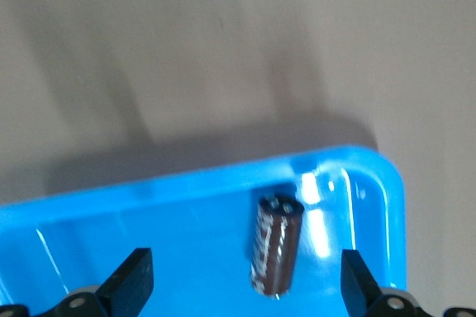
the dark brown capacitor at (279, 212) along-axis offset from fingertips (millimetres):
32
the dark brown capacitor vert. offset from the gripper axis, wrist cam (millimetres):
19 up
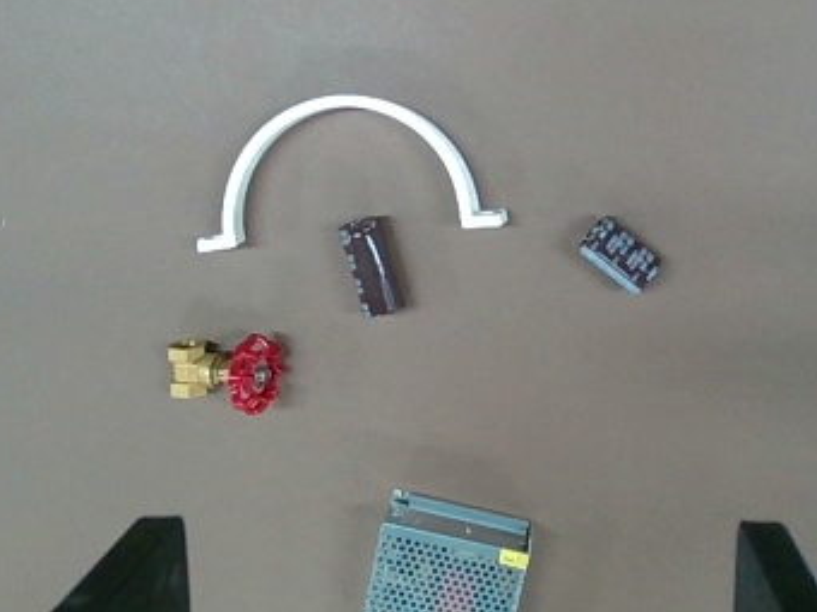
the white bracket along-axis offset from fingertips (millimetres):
430
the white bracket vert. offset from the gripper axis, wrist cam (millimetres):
27 up
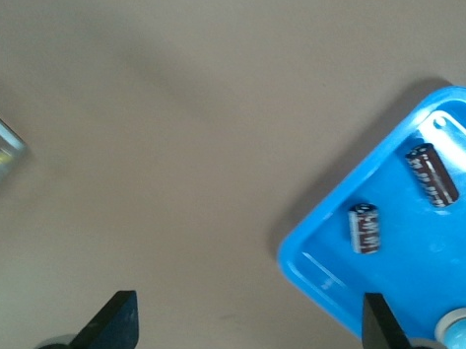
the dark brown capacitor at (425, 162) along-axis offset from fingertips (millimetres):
209
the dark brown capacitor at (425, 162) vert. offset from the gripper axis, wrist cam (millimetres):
51 up
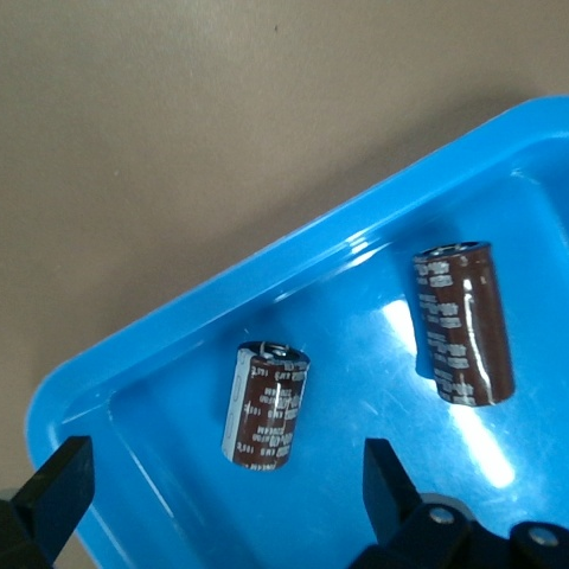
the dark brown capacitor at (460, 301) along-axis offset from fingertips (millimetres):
12
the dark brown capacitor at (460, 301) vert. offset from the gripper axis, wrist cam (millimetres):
57 up
